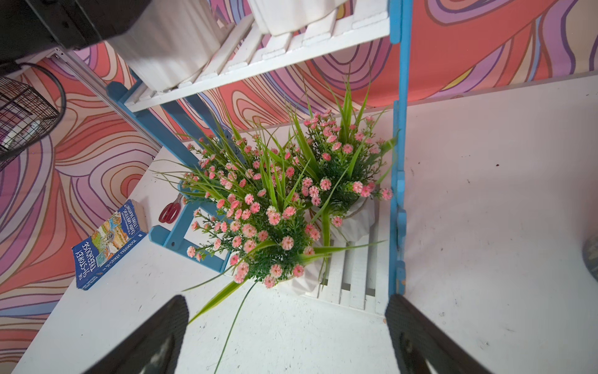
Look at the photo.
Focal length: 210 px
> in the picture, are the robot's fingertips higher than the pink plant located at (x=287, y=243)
Nope
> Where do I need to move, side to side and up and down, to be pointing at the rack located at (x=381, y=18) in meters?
Right: 0.050m and up: 0.114m
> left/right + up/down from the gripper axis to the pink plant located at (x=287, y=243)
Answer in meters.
Left: 0.003m and down: 0.041m
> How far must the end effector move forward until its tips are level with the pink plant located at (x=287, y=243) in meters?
~0.087m
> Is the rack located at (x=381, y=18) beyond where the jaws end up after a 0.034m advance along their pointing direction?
Yep
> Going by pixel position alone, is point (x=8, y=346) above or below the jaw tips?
Below
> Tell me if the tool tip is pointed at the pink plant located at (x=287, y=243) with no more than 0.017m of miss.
Nope
